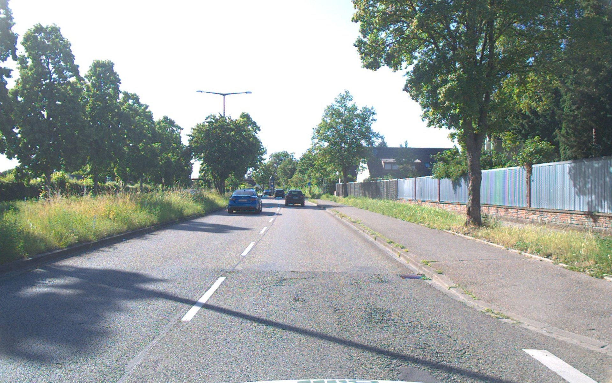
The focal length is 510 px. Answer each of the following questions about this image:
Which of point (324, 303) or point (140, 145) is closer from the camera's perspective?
point (324, 303)

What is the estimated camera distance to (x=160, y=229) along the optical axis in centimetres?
1855

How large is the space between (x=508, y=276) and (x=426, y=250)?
371 cm

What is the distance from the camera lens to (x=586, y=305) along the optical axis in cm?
680

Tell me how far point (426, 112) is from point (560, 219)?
6.38 metres

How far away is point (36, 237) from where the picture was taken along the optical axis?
11001 millimetres

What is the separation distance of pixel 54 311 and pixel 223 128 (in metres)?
44.0

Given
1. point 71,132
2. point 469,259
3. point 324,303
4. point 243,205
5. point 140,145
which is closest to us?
point 324,303

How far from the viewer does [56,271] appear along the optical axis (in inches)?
381

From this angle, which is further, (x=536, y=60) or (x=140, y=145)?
(x=140, y=145)

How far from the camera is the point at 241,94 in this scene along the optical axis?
59.7m

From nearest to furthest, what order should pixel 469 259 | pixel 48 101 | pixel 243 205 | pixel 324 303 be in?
pixel 324 303, pixel 469 259, pixel 243 205, pixel 48 101

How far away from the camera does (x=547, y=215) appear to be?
18770mm

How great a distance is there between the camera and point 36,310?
6.53 m

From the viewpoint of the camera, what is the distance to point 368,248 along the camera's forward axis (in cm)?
1421

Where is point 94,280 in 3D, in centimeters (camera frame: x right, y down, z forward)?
(-368, 148, 874)

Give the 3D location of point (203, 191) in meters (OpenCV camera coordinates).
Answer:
(-7.52, 0.23, 36.07)

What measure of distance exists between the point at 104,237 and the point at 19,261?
414 cm

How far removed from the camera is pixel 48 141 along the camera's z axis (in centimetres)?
4403

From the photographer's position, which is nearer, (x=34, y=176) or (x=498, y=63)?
(x=498, y=63)

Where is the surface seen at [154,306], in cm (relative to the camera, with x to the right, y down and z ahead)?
(-204, 147, 668)

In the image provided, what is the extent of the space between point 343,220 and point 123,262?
1745 cm

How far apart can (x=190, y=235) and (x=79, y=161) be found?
3465 cm
